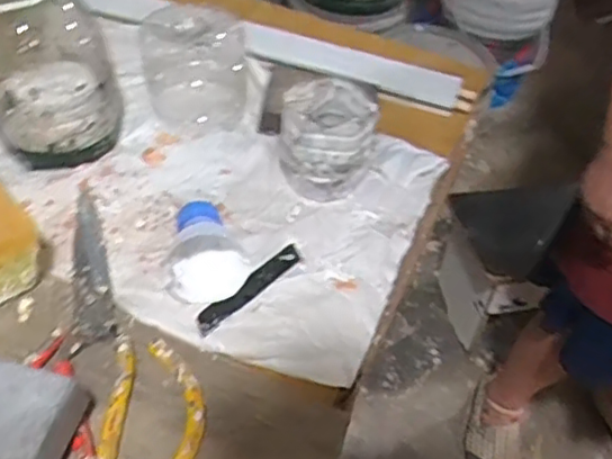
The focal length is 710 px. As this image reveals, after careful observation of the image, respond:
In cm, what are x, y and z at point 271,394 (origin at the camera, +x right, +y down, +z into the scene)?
(-2.1, 10.1, 43.1)

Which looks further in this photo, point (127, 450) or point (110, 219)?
point (110, 219)

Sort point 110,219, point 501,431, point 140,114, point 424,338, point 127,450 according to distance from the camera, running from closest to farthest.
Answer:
point 127,450, point 110,219, point 140,114, point 501,431, point 424,338

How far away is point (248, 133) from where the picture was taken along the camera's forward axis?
1.960 feet

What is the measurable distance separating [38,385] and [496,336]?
4.643 feet

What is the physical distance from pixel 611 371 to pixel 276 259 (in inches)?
26.80

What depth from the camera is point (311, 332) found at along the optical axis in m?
0.472

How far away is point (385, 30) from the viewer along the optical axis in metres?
1.608

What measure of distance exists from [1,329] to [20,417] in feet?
0.331

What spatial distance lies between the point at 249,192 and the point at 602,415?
1.078 meters

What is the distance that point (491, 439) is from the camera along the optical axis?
1.307m

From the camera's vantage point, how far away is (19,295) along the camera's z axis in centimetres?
45.5

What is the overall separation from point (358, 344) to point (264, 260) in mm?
97

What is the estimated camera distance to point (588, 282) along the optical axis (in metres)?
0.906

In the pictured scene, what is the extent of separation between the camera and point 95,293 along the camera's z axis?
45.2 cm

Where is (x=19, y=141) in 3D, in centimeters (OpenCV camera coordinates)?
(-21.9, -6.8, 53.8)

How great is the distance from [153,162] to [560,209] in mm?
1024

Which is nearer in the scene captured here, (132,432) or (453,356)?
(132,432)

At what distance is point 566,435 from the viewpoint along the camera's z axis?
1363 millimetres

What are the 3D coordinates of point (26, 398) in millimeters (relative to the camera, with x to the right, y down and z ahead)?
(-144, 87, 362)

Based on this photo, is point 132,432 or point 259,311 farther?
point 259,311

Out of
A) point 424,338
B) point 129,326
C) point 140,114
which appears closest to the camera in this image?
point 129,326

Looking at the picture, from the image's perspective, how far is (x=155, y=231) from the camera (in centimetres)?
52.2
